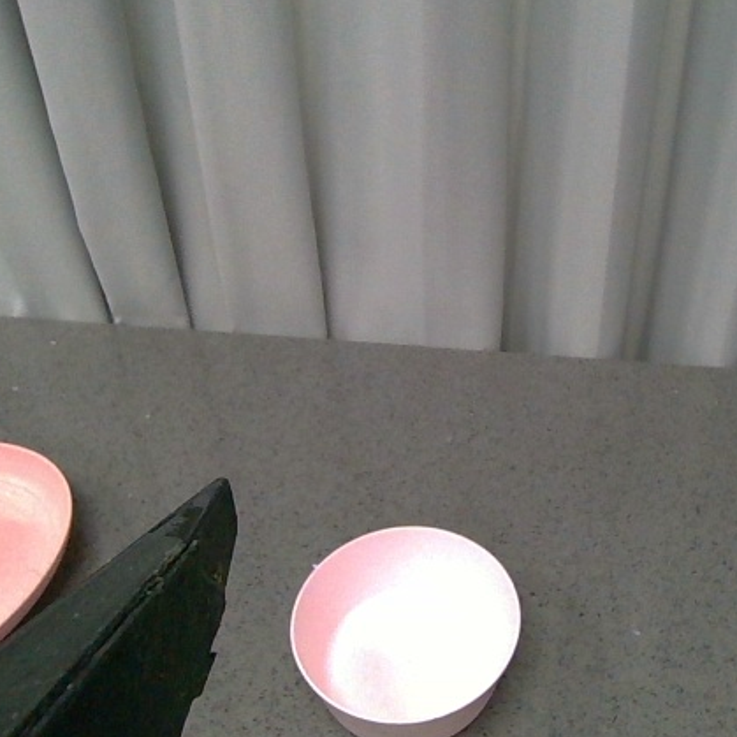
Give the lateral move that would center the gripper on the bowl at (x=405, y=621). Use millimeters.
36 mm left
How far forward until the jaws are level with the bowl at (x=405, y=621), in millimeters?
204 mm
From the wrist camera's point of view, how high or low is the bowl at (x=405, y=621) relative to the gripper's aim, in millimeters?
289 mm down
